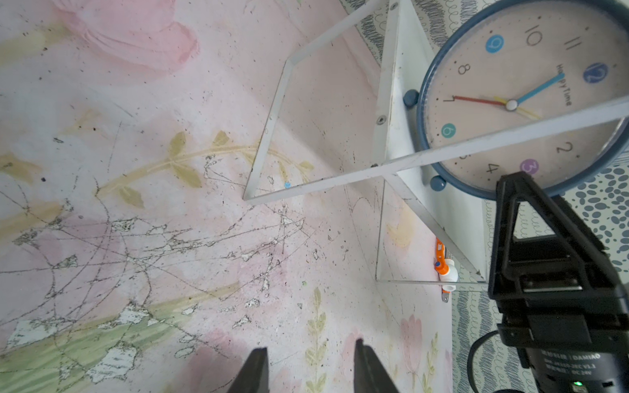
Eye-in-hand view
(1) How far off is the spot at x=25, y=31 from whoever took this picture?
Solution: about 0.181 meters
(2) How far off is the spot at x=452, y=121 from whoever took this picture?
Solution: about 0.216 meters
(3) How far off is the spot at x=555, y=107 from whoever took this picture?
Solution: about 0.184 meters
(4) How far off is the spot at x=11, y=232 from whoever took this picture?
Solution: about 0.160 meters
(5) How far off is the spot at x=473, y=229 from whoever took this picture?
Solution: about 0.347 meters
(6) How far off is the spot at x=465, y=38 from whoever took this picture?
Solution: about 0.199 meters
